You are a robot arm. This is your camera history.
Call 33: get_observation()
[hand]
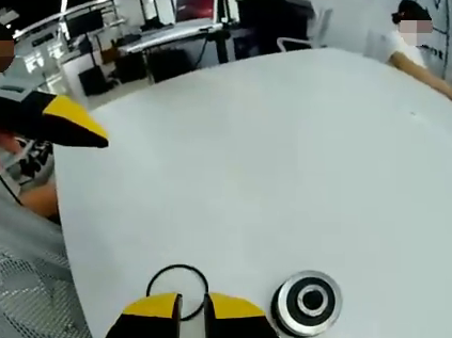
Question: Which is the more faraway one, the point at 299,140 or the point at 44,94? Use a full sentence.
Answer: Of the point at 299,140 and the point at 44,94, the one with the larger depth is the point at 299,140.

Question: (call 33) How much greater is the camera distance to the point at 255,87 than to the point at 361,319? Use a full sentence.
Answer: The point at 255,87 is farther from the camera than the point at 361,319 by 31.4 cm.

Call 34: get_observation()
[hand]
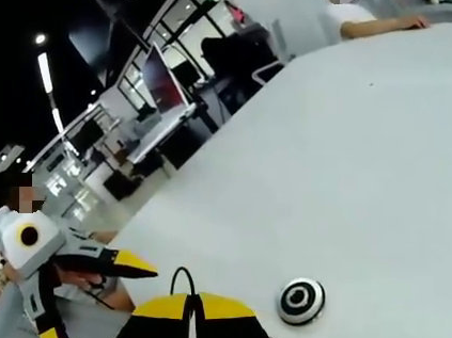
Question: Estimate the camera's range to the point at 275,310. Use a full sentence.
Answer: Measured from the camera, the point at 275,310 is 17.7 cm away.

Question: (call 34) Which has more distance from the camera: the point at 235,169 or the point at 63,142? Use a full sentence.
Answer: Given the point at 63,142 and the point at 235,169, the farther one from the lens is the point at 63,142.

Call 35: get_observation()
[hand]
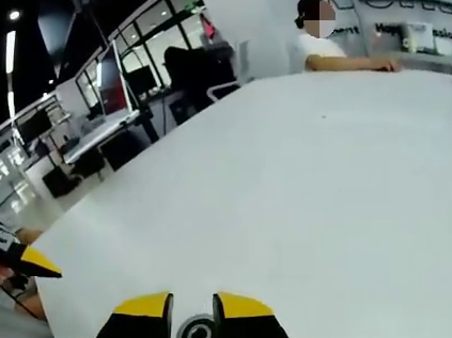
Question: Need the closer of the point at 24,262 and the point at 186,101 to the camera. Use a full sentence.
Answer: Of the point at 24,262 and the point at 186,101, the camera is closer to the point at 24,262.

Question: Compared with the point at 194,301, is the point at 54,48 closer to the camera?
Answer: no

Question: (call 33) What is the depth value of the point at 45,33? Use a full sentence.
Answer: The point at 45,33 lies at roughly 276.4 cm from the camera.

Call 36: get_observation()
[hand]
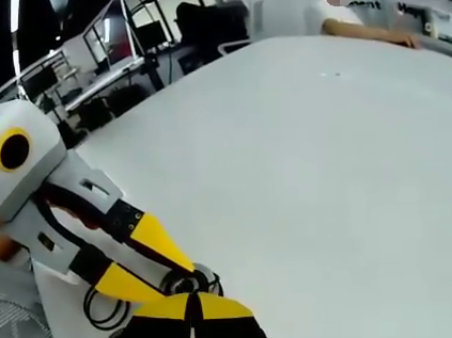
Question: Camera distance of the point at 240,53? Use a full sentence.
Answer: The camera depth at the point at 240,53 is 80.5 cm.

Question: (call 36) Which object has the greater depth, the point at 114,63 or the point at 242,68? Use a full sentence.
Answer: Between the point at 114,63 and the point at 242,68, the one lying at greater depth is the point at 114,63.

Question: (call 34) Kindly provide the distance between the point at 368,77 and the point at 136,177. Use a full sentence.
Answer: The 3D distance between the point at 368,77 and the point at 136,177 comes to 355.5 cm.

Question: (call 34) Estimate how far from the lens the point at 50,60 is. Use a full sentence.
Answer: The camera sees the point at 50,60 at a depth of 223.0 cm.

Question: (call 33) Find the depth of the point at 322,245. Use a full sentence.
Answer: The camera sees the point at 322,245 at a depth of 15.9 cm.

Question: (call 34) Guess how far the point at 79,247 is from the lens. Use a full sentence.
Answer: Along the camera's viewing axis, the point at 79,247 is 21.1 cm out.

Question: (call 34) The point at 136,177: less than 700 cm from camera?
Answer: yes

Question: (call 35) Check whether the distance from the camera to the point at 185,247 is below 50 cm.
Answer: yes

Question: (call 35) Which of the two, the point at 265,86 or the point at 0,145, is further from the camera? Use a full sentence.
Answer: Between the point at 265,86 and the point at 0,145, the greater distance from the camera belongs to the point at 0,145.

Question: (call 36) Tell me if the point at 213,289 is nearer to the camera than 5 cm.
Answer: no

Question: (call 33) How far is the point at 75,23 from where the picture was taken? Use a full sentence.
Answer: Along the camera's viewing axis, the point at 75,23 is 211.9 cm out.

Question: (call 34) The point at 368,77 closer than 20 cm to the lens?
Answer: no

